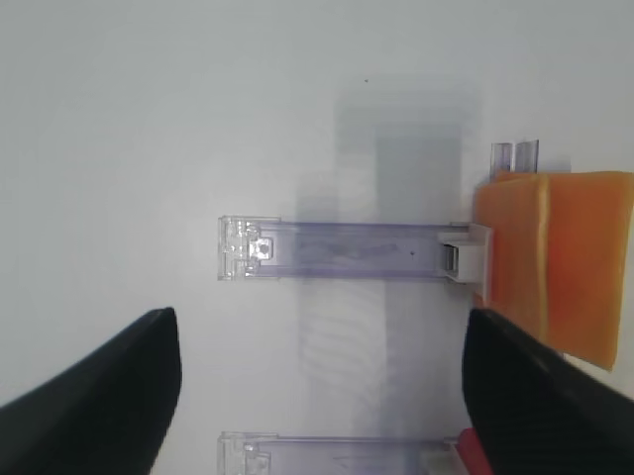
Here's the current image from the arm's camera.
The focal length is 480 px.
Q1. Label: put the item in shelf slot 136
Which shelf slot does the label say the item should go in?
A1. Slot 136

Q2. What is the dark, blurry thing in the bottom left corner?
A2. A gripper finger

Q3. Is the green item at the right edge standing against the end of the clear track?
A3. That item is orange, not green.

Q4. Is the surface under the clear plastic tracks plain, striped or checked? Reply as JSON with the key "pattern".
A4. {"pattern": "plain"}

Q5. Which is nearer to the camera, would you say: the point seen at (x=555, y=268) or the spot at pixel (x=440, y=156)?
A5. Closer: the point seen at (x=555, y=268)

